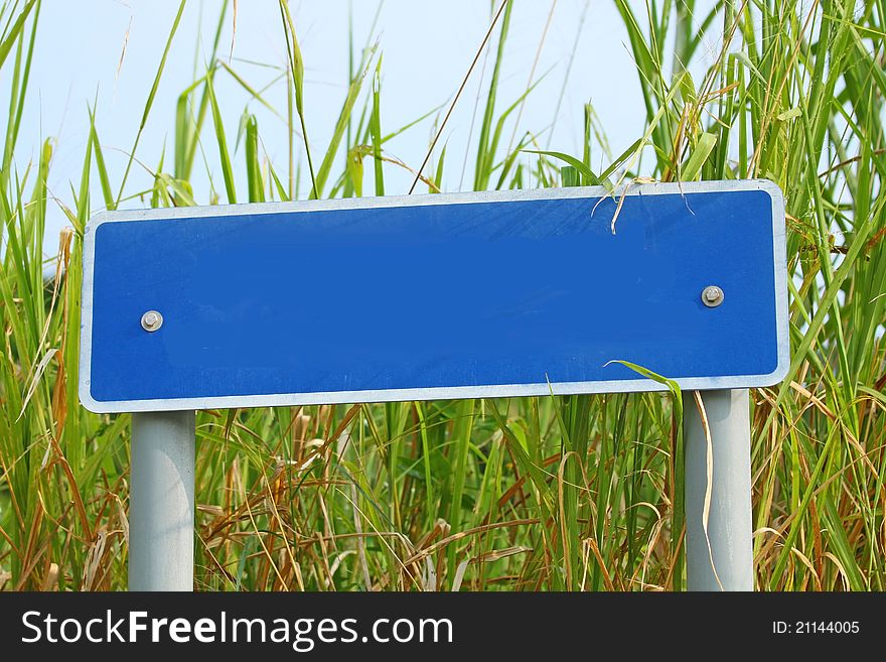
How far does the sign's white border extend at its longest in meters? 0.75 m
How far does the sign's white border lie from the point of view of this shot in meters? 1.47 m
